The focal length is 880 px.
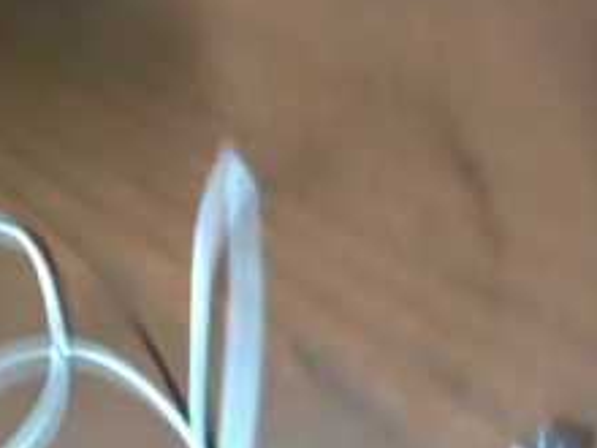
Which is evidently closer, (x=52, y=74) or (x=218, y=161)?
(x=218, y=161)

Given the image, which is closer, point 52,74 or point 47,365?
point 47,365

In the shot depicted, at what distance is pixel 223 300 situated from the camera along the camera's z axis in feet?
0.949

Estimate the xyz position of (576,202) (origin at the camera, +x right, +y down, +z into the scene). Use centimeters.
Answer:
(7.6, -0.5, 25.7)

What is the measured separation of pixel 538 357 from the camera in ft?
0.819

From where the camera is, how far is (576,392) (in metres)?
0.244

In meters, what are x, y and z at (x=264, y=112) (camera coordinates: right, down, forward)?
(-0.013, -0.037, 0.302)

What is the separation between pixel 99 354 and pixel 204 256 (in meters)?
0.052

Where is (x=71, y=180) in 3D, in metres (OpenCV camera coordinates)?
(-0.086, -0.016, 0.326)

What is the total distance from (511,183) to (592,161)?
22 mm

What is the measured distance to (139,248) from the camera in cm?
30.7

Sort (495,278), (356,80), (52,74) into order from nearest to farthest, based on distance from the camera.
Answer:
(495,278)
(356,80)
(52,74)

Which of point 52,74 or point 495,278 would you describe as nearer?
point 495,278

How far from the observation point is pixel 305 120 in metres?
0.295

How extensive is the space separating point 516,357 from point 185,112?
0.461 ft

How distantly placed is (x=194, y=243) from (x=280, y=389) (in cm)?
6.0

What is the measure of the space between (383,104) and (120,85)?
10.3 centimetres

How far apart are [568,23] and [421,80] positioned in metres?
0.044

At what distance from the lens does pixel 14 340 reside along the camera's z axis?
31.7 cm

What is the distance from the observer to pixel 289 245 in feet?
0.938

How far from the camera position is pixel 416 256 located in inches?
10.61

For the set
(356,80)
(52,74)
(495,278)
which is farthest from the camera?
(52,74)

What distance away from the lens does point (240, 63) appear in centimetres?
31.0
